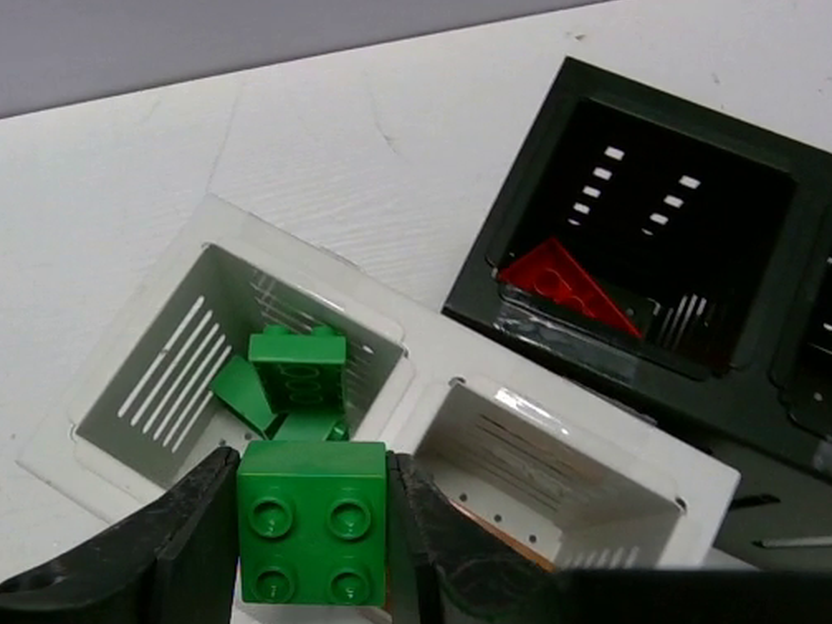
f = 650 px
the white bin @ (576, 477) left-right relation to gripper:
Right.
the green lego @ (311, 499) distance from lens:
13.4 cm.
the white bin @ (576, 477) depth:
21.4 cm.
